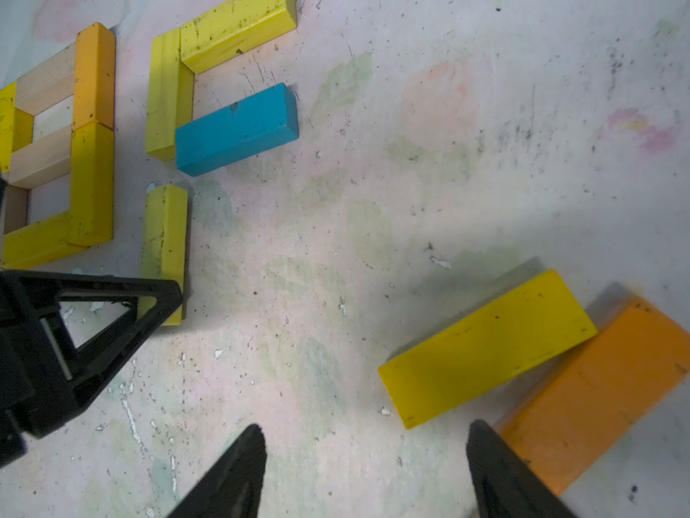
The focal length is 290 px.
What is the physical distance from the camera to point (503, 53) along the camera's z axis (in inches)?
6.17

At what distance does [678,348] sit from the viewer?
0.335ft

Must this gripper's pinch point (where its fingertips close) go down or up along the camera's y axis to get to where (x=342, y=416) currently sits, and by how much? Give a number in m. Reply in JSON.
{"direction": "down", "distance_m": 0.028}

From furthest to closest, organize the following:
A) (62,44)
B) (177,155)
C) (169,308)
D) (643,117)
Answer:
(62,44) > (177,155) > (169,308) > (643,117)

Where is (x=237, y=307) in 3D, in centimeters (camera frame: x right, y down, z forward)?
(-7.0, 3.1, 19.5)

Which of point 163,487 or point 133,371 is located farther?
point 133,371

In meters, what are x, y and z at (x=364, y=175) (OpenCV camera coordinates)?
(0.012, -0.046, 0.176)

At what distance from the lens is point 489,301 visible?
0.462 ft

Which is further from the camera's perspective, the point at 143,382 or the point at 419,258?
the point at 143,382

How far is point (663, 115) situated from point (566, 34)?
0.059 meters

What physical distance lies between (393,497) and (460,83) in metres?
0.210

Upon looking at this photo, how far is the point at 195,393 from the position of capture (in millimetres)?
197

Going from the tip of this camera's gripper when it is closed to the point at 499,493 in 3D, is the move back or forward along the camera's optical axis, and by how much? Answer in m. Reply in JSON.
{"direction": "back", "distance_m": 0.024}

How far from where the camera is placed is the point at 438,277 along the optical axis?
152mm

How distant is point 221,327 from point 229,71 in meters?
0.179

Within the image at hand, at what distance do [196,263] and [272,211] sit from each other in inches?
2.70

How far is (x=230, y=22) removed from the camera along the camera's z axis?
0.708 feet

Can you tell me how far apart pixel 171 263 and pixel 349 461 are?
163 mm

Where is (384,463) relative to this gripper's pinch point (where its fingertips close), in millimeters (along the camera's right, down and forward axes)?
(15, 46, 54)

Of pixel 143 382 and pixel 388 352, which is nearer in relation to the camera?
pixel 388 352

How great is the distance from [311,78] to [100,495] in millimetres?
315

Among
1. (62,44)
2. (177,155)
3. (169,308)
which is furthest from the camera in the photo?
(62,44)

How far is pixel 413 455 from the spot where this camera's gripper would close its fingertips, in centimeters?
7.0

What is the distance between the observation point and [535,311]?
0.121 meters

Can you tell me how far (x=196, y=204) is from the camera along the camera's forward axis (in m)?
0.222

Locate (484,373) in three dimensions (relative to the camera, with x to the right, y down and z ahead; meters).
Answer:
(0.062, 0.047, 0.125)

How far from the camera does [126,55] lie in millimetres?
281
